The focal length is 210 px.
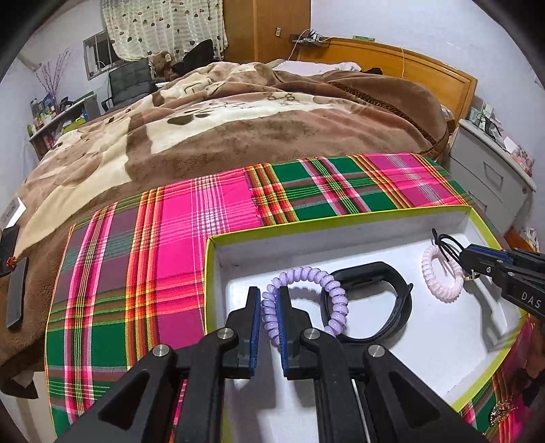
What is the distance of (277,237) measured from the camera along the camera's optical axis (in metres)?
0.139

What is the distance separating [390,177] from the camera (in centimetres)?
23.4

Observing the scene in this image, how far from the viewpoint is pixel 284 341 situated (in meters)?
0.075

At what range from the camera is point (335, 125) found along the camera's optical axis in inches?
18.43

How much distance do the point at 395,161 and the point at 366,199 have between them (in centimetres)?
13.6

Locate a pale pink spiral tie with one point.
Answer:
(443, 296)

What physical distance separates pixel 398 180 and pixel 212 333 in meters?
0.272

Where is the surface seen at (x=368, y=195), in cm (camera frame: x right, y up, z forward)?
(10.7, 4.7, 20.6)

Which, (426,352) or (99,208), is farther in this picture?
(99,208)

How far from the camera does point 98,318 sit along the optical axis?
117 mm

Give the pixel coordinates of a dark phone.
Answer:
(17, 293)

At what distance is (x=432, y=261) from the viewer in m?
0.148

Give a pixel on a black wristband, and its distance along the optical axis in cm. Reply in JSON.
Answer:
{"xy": [370, 271], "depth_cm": 12.7}

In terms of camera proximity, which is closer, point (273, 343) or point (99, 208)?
point (273, 343)

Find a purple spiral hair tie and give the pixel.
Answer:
[307,274]

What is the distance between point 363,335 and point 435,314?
0.069 m

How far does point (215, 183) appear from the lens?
0.218m

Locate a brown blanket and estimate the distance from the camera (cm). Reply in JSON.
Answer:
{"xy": [238, 119], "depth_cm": 47.3}

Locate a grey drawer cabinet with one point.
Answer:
(491, 177)

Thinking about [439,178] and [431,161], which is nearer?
[439,178]

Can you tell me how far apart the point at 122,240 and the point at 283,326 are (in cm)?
17.7

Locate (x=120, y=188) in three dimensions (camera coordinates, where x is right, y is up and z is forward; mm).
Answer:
(-291, 96, 322)

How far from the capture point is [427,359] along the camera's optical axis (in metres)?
0.098
